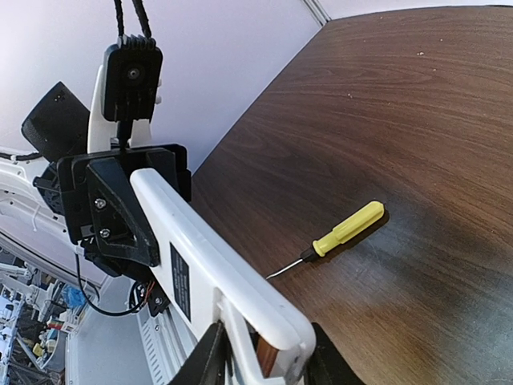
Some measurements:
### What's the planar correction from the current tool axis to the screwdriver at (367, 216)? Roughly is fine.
right: 10 cm; down: 4 cm

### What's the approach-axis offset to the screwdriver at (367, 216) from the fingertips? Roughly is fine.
around 16 cm

